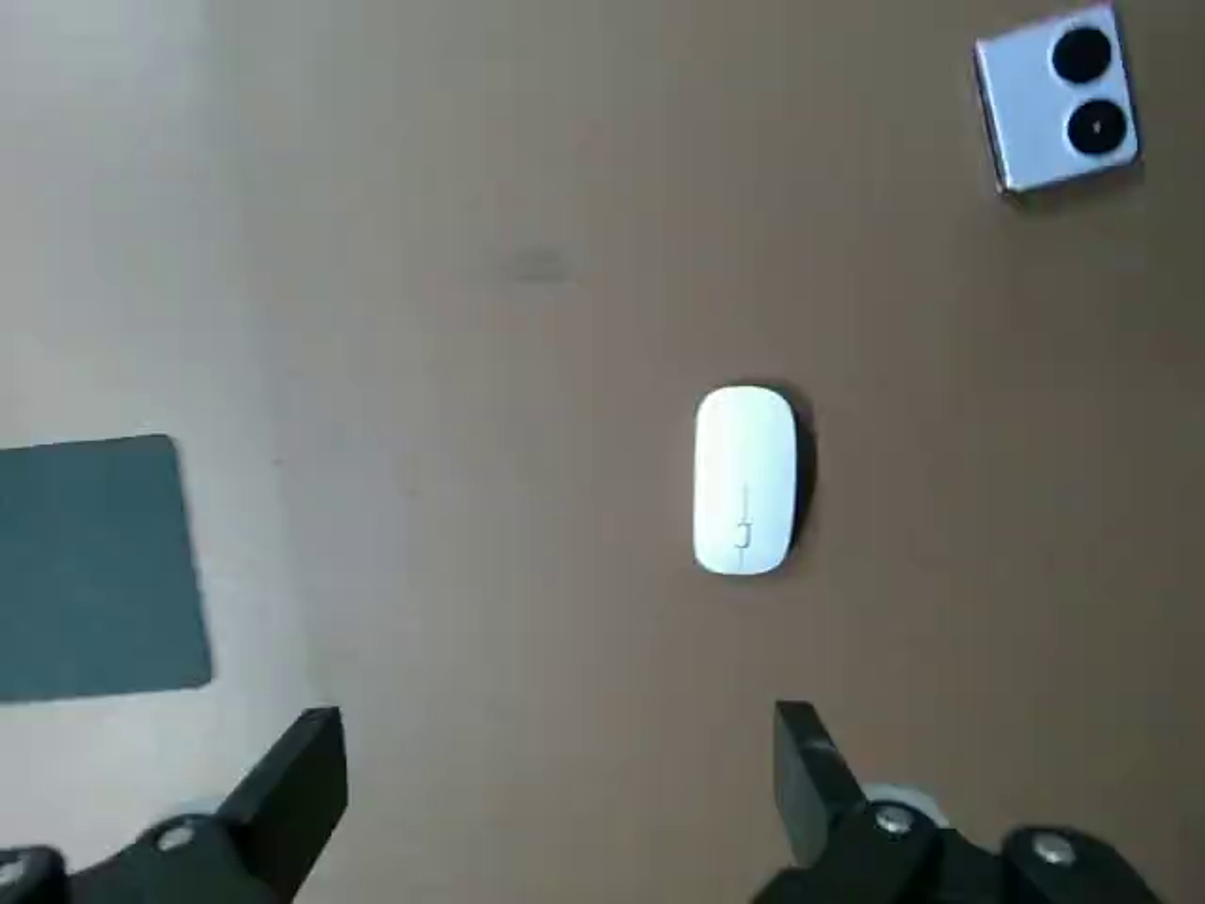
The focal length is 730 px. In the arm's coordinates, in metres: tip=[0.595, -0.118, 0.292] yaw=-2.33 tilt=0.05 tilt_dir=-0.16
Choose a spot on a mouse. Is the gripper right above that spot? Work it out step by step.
Mouse: pixel (746, 475)
Where the gripper would land: (604, 507)
Offset right in the image ≈ 0.082 m
Offset up in the image ≈ 0.023 m
Image right, in the arm's axes = (cos(yaw), sin(yaw)) = (cos(-2.33), sin(-2.33)) = (-0.688, -0.725)
Image up, in the arm's axes = (-sin(yaw), cos(yaw)) = (0.725, -0.688)
Move = offset right × image right + offset up × image up = 0.082 × (-0.688, -0.725) + 0.023 × (0.725, -0.688) = (-0.040, -0.075) m
New position = tip + move = (0.595, -0.118) + (-0.040, -0.075) = (0.555, -0.193) m
Distance to move = √((-0.040)² + (-0.075)²) = 0.085 m
Lined up (within 0.02 m)? 0.085 ≥ 0.02, so no
